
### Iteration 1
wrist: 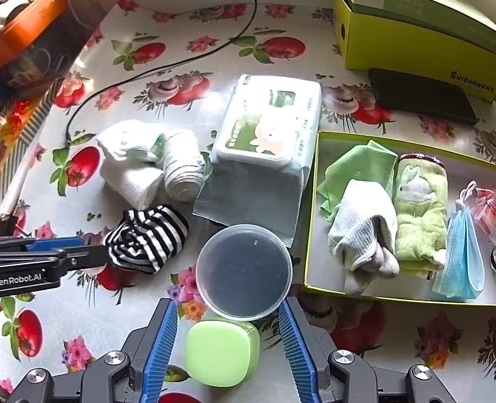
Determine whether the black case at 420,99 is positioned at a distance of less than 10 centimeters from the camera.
No
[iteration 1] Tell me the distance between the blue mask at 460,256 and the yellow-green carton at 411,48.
27.1 centimeters
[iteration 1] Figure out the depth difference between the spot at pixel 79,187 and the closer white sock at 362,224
Roughly 14.6 centimeters.

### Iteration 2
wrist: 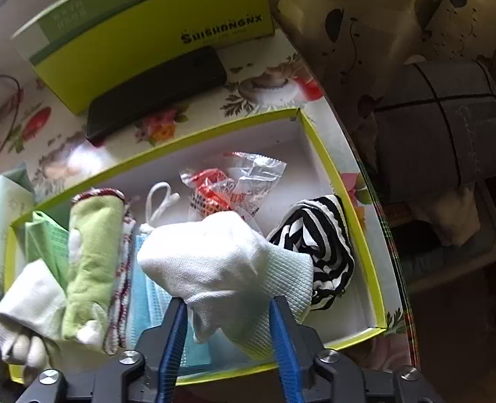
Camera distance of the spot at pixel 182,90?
Approximately 25.1 centimeters.
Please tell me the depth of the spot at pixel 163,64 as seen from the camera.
The depth is 28.0 centimeters.
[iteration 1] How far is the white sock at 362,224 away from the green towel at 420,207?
Around 8.3 centimeters, point to point.
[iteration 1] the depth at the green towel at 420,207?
It's roughly 21.3 centimeters from the lens.
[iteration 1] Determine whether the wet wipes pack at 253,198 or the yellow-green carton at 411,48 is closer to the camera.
Looks like the wet wipes pack.
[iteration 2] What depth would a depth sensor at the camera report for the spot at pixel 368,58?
29.1 centimeters from the camera.
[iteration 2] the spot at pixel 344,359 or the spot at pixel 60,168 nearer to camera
The spot at pixel 344,359 sits closer.
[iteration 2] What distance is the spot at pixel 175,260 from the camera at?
11.6 centimeters, roughly.
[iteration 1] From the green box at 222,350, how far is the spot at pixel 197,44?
46.5 centimeters
